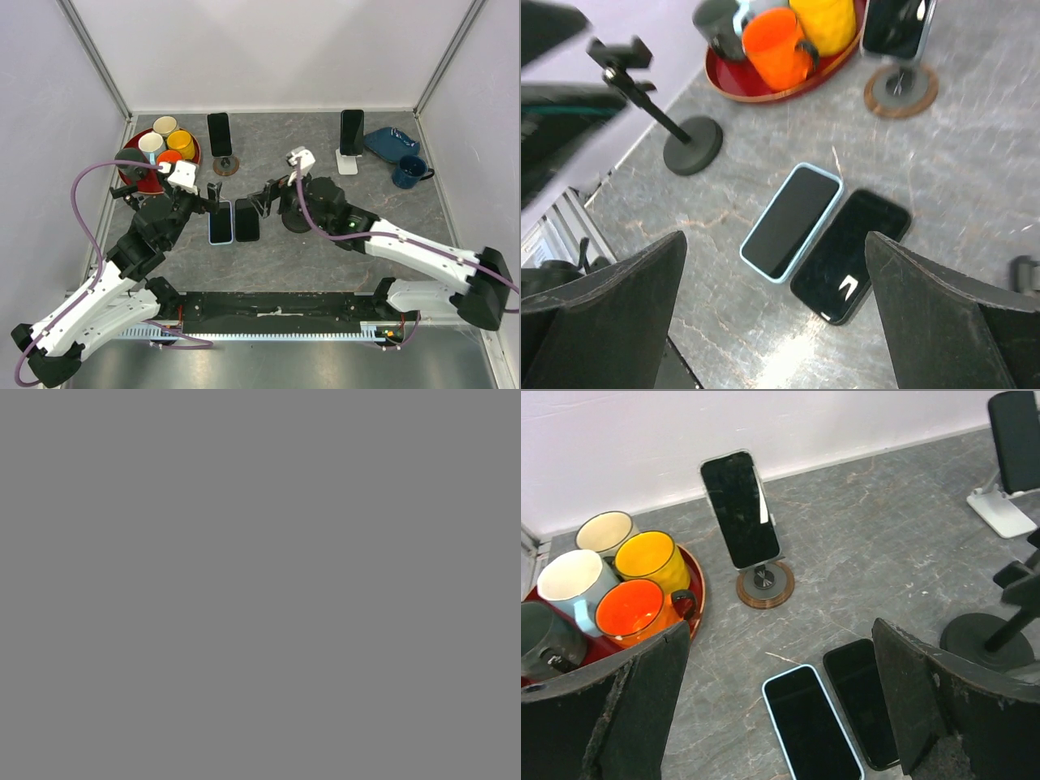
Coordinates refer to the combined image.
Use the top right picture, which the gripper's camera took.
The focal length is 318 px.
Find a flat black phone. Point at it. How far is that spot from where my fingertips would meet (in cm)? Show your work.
Where the fingertips would meet: pixel (775, 239), depth ≈ 14.9 cm
Flat black phone: pixel (849, 255), depth ≈ 35.3 cm
Forward = object depth - fingertip depth = 35.3 - 14.9 = 20.4 cm
Right of the fingertips ≈ 8.1 cm
Down from the fingertips ≈ 4.7 cm
Total distance = √(forward² + right² + down²) = √(20.4² + 8.1² + 4.7²) = 22.4 cm
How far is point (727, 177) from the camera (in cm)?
48.1
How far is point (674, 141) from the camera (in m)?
0.536
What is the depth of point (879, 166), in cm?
39.2
